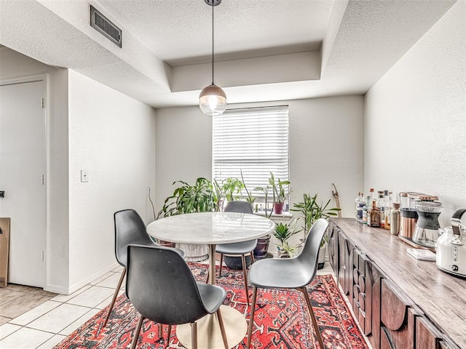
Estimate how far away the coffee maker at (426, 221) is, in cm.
154.8
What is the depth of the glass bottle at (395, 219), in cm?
193.3
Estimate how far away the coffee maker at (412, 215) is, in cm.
175.5
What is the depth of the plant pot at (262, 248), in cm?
317.0
